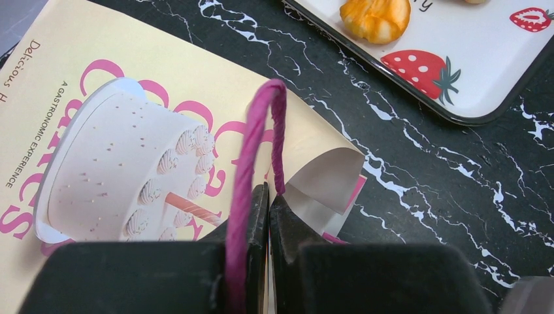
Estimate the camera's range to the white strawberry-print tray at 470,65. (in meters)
Somewhere near 0.297 m.
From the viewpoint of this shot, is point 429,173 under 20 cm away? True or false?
false
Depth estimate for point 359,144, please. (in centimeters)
About 29.2 cm.
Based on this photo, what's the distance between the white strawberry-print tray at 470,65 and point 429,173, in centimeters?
Best guess: 12.6 cm.
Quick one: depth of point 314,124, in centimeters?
Approximately 15.0 cm.
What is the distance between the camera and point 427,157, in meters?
0.286 m from the camera.
